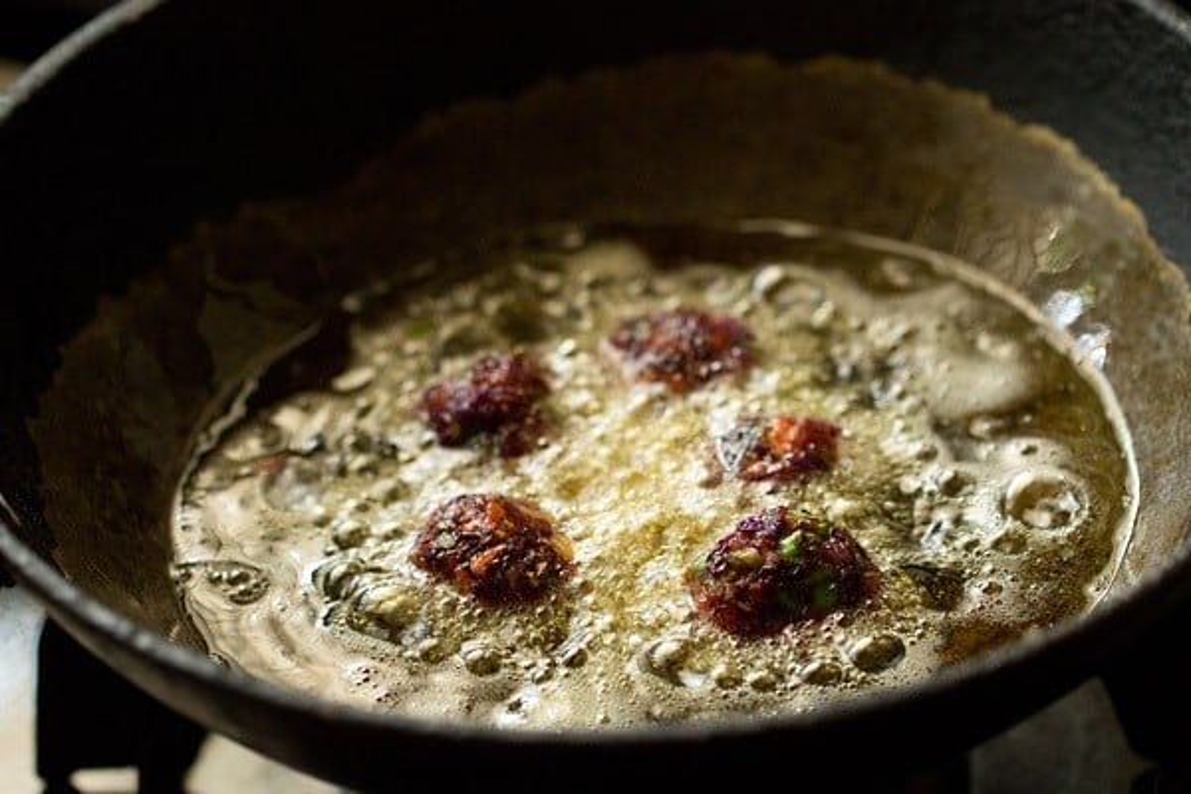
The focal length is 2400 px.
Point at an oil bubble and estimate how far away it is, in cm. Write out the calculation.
Location: (1043, 501)
Endpoints: (1005, 491), (1082, 509)
Span in pixels = sqrt((1082 - 1005)**2 + (509 - 491)**2) = 79 px
Real span ~ 1.8 cm
Depth = focal length * real span / span in pixels = 2400 * 1.8 / 79 = 54.7 cm
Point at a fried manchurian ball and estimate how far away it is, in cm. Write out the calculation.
Location: (781, 574)
Endpoints: (691, 588), (868, 558)
Span in pixels = sqrt((868 - 691)**2 + (588 - 558)**2) = 180 px
Real span ~ 3.7 cm
Depth = focal length * real span / span in pixels = 2400 * 3.7 / 180 = 49.3 cm
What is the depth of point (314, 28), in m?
0.601
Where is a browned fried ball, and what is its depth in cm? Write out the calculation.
Location: (495, 548)
Endpoints: (417, 534), (572, 564)
Span in pixels = sqrt((572 - 417)**2 + (564 - 534)**2) = 158 px
Real span ~ 3.4 cm
Depth = focal length * real span / span in pixels = 2400 * 3.4 / 158 = 51.6 cm
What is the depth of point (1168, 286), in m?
0.568
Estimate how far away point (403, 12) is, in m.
0.608
